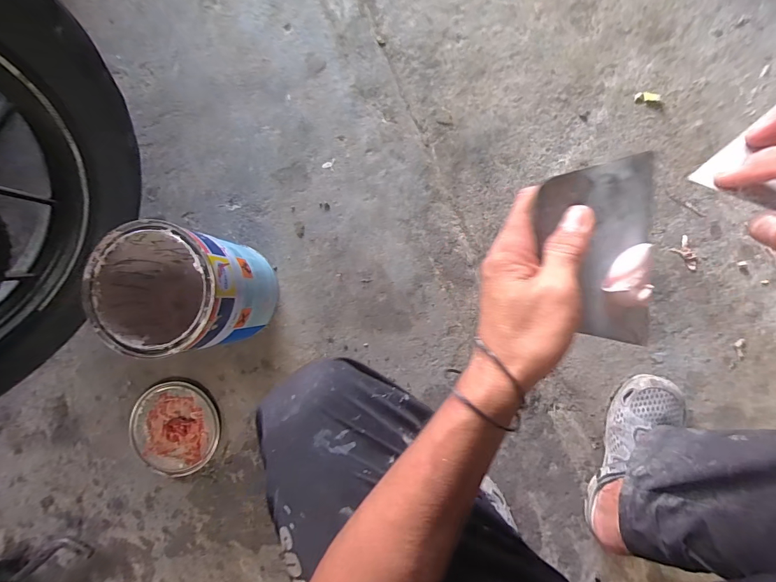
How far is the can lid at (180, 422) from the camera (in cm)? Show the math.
Edge pixels: (175, 379), (175, 478)
Actual span ~ 16.8 cm
Span in the image = 478 - 379 = 99 px
Focal length ~ 370 px
Distance = focal length * actual span / span in the image = 370 * 16.8 / 99 = 62.8 cm
